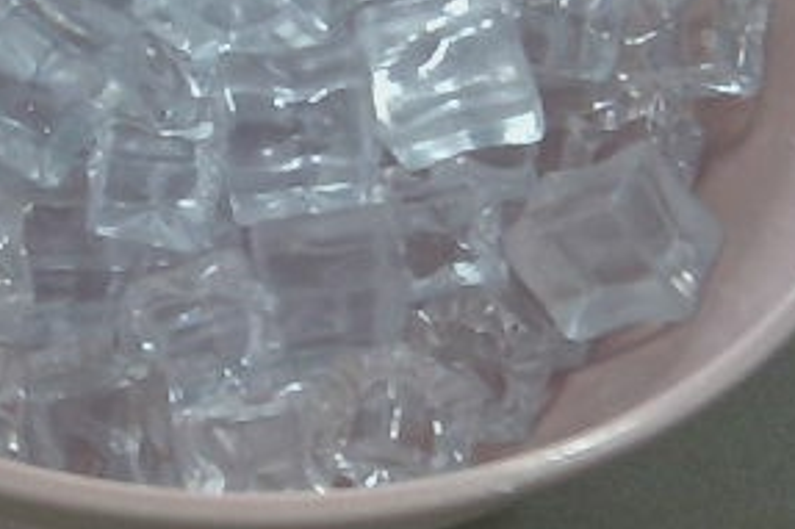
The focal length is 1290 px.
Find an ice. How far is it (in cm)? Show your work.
Location: (610, 245)
Edge pixels: (556, 171), (673, 319)
Size in pixels = sqrt((673 - 556)^2 + (319 - 171)^2) = 189 px
Physical size: about 3.0 cm
Depth = focal length * physical size / size in pixels = 1290 * 3.0 / 189 = 20.5 cm
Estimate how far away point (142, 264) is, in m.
0.196
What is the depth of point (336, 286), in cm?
19.6
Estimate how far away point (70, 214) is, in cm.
19.6
